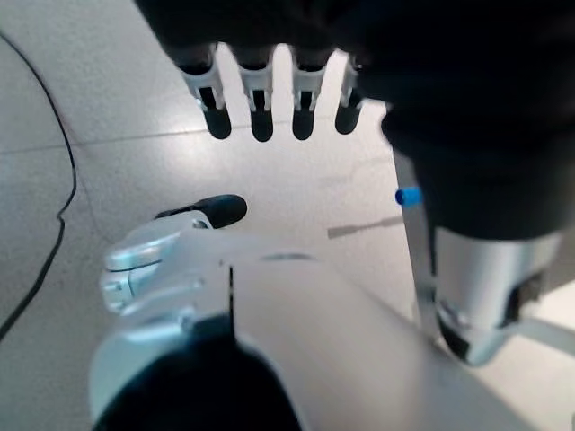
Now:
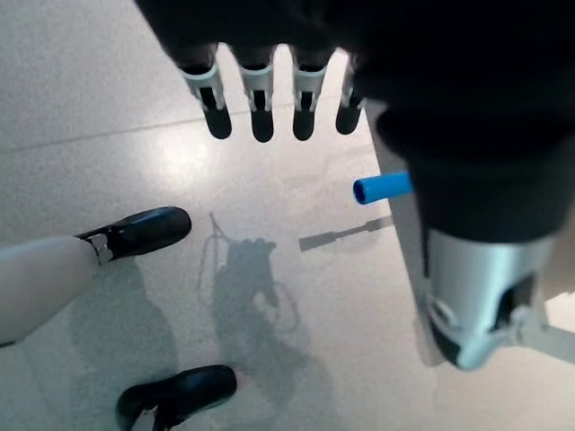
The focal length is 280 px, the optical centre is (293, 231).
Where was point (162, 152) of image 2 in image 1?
[227, 150]
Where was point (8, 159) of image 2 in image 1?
[110, 147]
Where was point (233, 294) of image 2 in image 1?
hidden
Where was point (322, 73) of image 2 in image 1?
on the gripper
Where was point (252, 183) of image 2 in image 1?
[294, 180]
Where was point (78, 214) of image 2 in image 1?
[161, 195]
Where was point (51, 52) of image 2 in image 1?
[147, 62]
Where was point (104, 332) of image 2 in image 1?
hidden
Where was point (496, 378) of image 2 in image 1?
hidden
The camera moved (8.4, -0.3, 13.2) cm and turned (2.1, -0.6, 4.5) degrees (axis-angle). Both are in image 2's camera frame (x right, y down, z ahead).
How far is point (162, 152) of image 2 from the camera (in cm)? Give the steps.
In image 1: (227, 150)
Lens distortion: small
Without the rotation = (227, 150) rotated by (-2.1, 0.6, -4.5) degrees = (225, 166)
Disparity in x = 225 - 162 = 63 px
Pixels from centre = 225 - 293 = -68 px
Depth = (focal length · move right - pixels from centre · move ahead) / disparity = (280 · 8.4 - (-68) · 13.2) / 63 = (2352 - (-897.6)) / 63 = 3249.6 / 63 = 51.6 cm
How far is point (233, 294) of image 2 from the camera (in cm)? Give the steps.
In image 1: hidden, so can't triangulate
Estimated depth ≈ 53.9 cm
